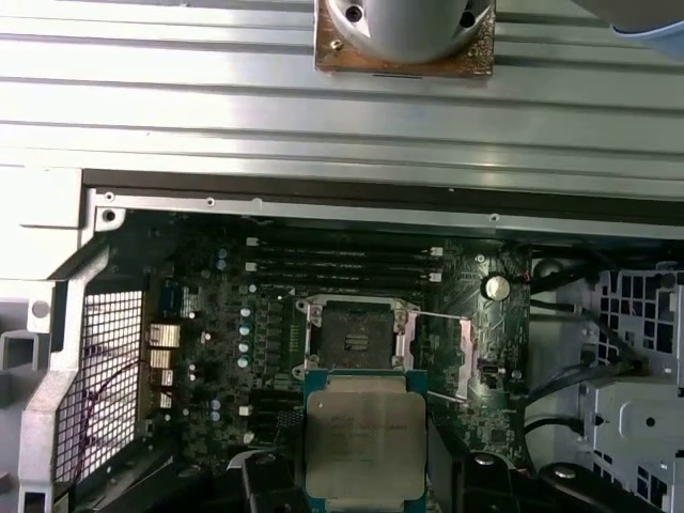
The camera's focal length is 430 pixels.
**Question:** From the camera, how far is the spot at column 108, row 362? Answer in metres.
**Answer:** About 0.271m.

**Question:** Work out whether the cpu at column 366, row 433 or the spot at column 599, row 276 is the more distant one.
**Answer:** The spot at column 599, row 276 is further.

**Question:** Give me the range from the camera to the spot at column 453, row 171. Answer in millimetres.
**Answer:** Looks like 380mm.

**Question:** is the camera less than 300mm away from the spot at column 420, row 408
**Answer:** yes

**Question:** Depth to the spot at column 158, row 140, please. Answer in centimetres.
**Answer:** The spot at column 158, row 140 sits about 38.0cm away.

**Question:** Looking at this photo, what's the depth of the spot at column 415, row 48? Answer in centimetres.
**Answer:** Around 35.0cm.

